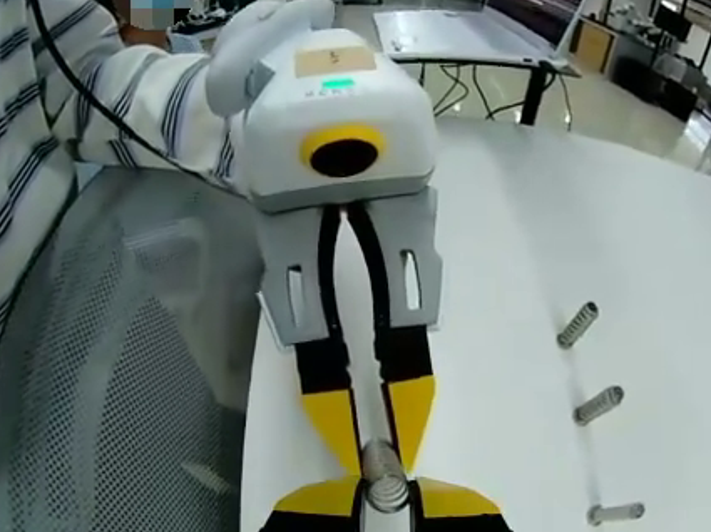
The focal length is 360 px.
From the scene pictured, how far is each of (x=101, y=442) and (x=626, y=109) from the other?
414.2 centimetres

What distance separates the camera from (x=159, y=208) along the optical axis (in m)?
0.277

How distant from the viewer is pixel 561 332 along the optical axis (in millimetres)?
283

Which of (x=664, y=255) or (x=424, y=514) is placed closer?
(x=424, y=514)

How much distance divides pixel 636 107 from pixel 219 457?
4.424 meters

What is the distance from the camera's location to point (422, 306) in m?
0.152

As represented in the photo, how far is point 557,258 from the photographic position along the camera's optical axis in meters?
0.340

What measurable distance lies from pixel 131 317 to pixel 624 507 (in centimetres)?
38.2

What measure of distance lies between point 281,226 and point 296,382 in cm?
16.2

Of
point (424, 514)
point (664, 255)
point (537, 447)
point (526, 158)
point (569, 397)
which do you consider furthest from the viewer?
point (526, 158)

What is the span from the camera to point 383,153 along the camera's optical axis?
0.111 m

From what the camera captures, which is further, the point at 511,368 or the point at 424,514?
the point at 511,368

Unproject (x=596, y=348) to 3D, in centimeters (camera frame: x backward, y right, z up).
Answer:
(-26.8, 22.5, -6.9)

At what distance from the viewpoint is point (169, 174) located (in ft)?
0.948

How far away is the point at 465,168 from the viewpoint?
1.466 feet

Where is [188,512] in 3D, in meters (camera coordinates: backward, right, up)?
(-0.196, -0.132, -0.177)

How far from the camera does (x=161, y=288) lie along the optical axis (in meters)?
0.263

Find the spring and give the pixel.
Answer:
(383, 479)
